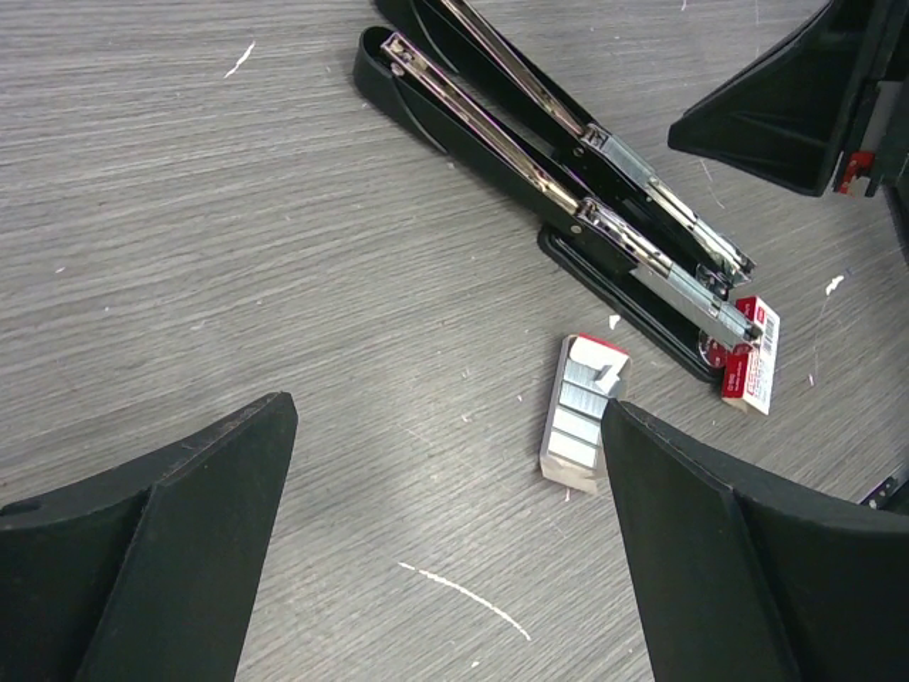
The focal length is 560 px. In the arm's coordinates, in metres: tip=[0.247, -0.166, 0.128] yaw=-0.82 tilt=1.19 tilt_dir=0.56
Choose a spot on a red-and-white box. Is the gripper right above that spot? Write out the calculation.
Red-and-white box: pixel (749, 365)
Where the gripper would land: (341, 439)
Offset right in the picture ~ 0.244 m
Offset up in the picture ~ 0.054 m
Picture right, in the arm's axes = (cos(yaw), sin(yaw)) = (cos(-0.82), sin(-0.82)) = (0.682, -0.731)
Picture up, in the arm's axes = (-sin(yaw), cos(yaw)) = (0.731, 0.682)
Move = offset right * picture right + offset up * picture up = 0.244 * (0.682, -0.731) + 0.054 * (0.731, 0.682) = (0.206, -0.142) m
New position = tip + move = (0.247, -0.166) + (0.206, -0.142) = (0.453, -0.308) m
Distance to move = sqrt(0.206**2 + (-0.142)**2) = 0.250 m
Lined up (within 0.02 m)? 0.250 >= 0.02, so no
